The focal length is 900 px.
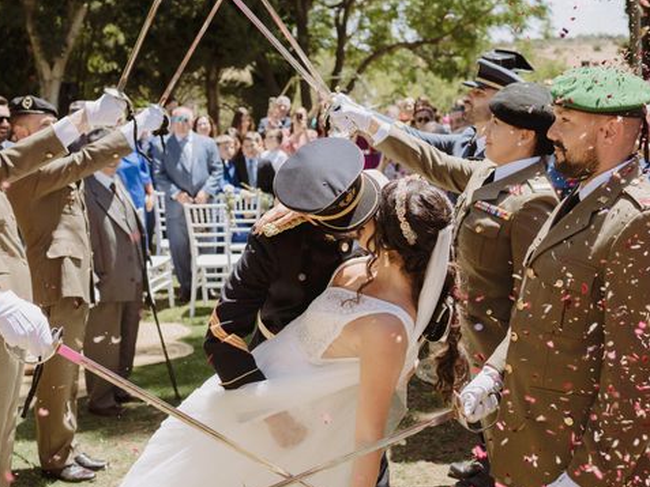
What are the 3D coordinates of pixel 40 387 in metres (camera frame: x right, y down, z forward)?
(-1.76, 0.89, 5.54)

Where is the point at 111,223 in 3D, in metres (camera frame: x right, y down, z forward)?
(-1.60, -0.15, 6.69)

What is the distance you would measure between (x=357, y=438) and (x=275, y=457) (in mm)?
394

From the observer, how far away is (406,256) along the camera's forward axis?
3220 mm

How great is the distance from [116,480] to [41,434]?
539mm

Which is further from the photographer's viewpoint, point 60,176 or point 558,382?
point 60,176

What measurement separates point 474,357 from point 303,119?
329 inches

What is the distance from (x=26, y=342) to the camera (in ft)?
9.78

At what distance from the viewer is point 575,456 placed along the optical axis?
2.65 m

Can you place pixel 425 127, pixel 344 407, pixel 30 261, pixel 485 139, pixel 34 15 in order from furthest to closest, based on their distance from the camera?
pixel 34 15 > pixel 425 127 > pixel 30 261 > pixel 485 139 > pixel 344 407

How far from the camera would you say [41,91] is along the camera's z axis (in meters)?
20.0

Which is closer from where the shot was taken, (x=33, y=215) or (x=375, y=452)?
(x=375, y=452)

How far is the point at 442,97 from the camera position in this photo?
39.6m

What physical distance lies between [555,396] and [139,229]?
475cm

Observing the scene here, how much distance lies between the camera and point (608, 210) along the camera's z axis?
2670mm

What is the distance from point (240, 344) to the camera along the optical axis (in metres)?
3.34

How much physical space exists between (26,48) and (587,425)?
2360 cm

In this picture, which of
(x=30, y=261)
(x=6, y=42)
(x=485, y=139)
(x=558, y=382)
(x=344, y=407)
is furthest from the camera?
(x=6, y=42)

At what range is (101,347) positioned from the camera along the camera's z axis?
6.87 m

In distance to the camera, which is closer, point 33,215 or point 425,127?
point 33,215

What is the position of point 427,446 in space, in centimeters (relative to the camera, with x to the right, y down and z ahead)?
(69, 137, 607)

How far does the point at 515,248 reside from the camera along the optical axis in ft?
13.1

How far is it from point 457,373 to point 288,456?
77 centimetres
